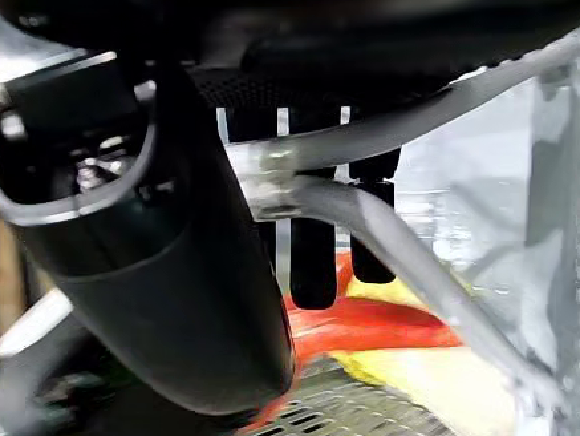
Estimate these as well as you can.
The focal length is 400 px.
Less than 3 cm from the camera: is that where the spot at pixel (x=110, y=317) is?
no
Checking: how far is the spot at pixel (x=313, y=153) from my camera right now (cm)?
9.1 cm
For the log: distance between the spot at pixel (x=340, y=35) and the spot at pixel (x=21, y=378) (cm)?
20.6 cm
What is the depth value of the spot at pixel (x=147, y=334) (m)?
0.060 m
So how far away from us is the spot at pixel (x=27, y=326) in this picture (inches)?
7.3 in
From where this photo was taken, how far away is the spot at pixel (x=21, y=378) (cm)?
17.9 cm
